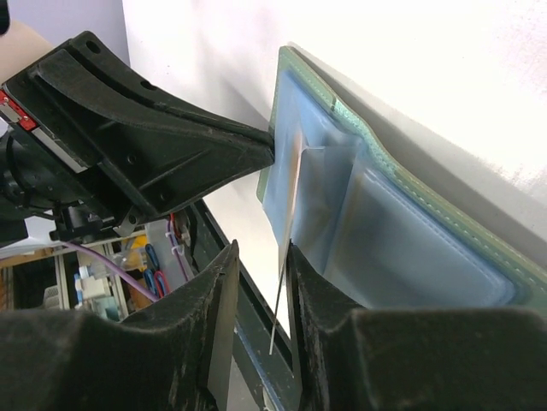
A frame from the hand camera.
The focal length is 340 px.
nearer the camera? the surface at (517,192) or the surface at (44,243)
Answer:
the surface at (517,192)
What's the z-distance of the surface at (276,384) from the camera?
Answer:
300 mm
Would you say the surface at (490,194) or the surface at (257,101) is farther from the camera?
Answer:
the surface at (257,101)
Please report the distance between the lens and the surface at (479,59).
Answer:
94 mm
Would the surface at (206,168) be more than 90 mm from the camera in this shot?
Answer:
yes
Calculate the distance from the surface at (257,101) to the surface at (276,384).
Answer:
243 mm
